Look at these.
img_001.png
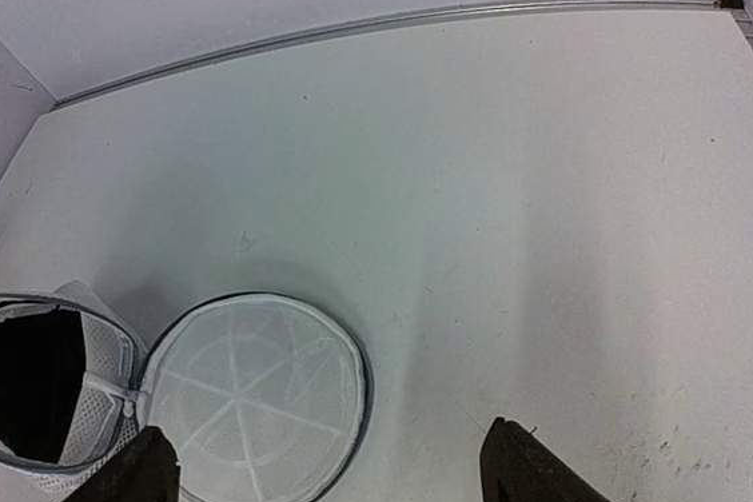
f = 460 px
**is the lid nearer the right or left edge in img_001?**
left

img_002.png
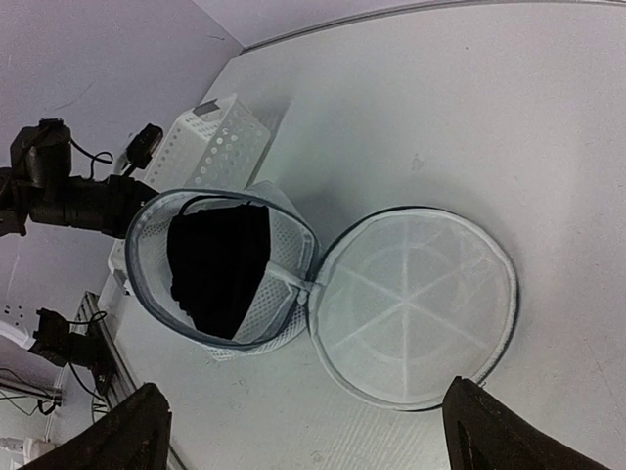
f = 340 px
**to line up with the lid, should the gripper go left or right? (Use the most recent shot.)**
right

